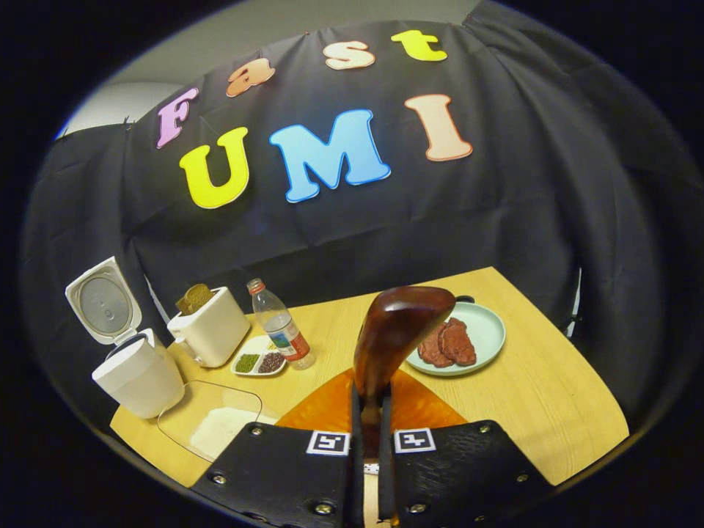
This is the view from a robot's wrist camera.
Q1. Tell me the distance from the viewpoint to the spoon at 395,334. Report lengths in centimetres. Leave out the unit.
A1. 8.0

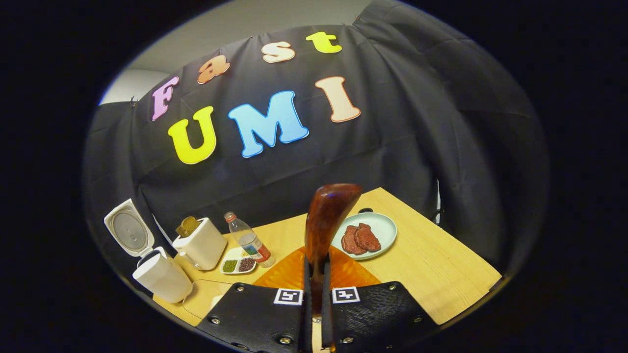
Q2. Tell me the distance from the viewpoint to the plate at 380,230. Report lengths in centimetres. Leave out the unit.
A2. 40.0

